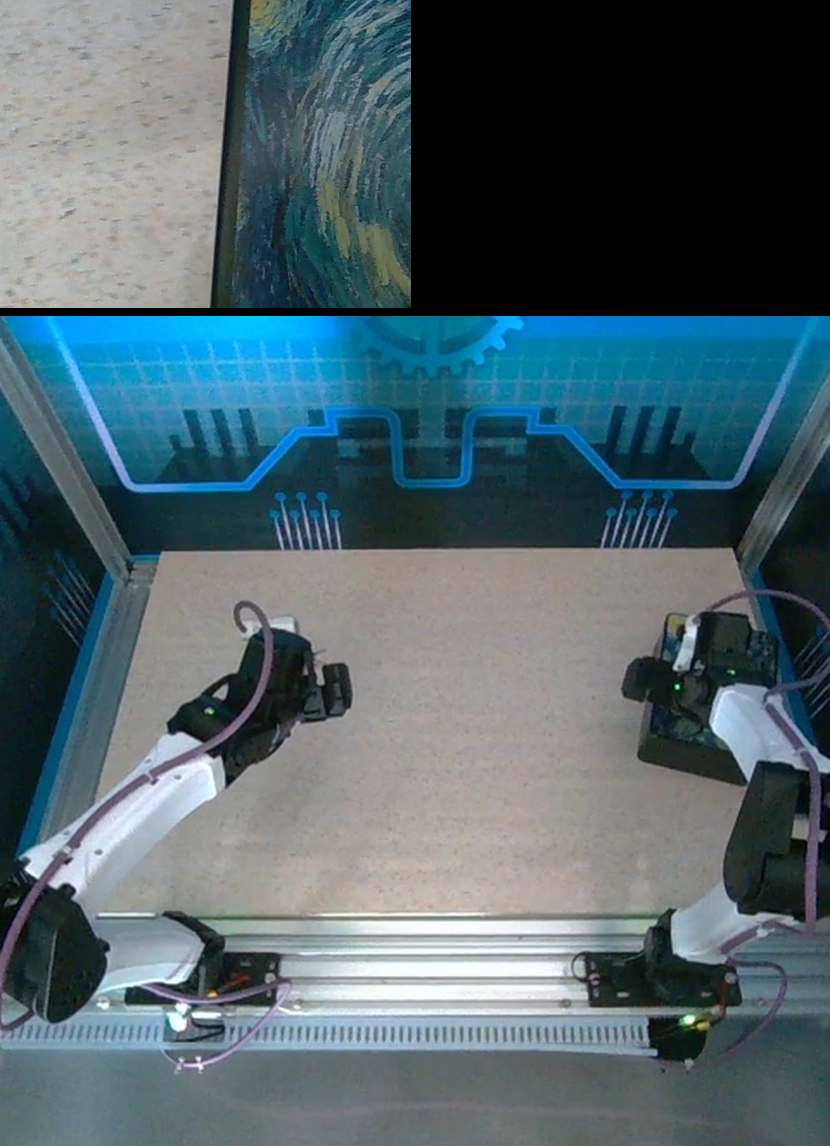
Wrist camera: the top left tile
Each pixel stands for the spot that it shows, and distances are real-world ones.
Measured point to point, pixel (181, 129) and pixel (151, 21) are 5 cm apart.
As the crow flies, pixel (193, 199) to pixel (343, 296) is 9 cm.
The camera's distance to pixel (151, 21) comes out to 21 cm.
The depth of pixel (272, 265) is 11 cm.
Measured from the camera, pixel (181, 129) is 20 cm away.
